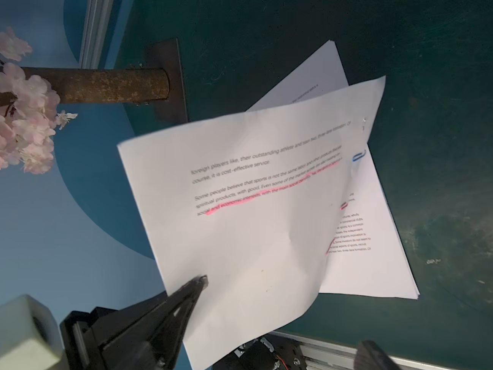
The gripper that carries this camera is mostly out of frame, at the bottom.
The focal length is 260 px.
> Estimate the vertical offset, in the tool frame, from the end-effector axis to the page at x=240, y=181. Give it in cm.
Up by 2.8 centimeters.
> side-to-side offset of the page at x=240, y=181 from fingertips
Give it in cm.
Left by 0.8 centimeters.
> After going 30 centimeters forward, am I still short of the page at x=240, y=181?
Nope.
